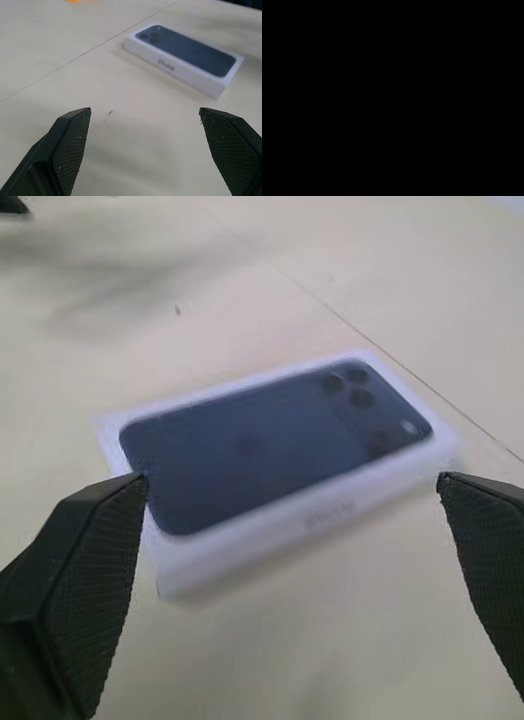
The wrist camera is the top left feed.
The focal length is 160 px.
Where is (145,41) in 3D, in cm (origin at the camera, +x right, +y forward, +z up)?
(2.4, 27.0, 9.6)

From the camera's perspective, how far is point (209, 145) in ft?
0.298

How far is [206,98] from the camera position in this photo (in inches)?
8.91

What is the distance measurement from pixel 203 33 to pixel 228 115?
1.080ft

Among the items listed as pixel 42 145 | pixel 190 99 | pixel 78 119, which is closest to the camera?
pixel 42 145

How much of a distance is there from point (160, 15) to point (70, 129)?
0.413 meters

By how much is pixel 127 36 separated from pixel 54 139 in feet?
0.824

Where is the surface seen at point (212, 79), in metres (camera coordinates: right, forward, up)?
(0.112, 0.222, 0.028)

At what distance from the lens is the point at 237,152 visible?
0.222 feet

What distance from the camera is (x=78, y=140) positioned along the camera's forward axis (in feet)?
0.265

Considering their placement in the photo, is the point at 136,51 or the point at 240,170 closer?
the point at 240,170

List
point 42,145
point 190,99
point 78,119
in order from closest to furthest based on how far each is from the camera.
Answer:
1. point 42,145
2. point 78,119
3. point 190,99

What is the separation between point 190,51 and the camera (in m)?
0.260

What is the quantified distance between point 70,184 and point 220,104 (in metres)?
0.215

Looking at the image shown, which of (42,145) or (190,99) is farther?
(190,99)

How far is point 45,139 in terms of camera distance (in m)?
0.064

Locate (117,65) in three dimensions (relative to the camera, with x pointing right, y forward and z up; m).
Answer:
(-0.022, 0.259, 0.053)

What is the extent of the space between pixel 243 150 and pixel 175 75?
0.654ft

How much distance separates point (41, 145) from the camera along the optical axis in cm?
6.1

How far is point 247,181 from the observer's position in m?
0.062

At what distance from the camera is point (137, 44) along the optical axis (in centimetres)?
27.4

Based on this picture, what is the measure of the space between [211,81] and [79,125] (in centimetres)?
20.1

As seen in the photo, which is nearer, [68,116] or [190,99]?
[68,116]
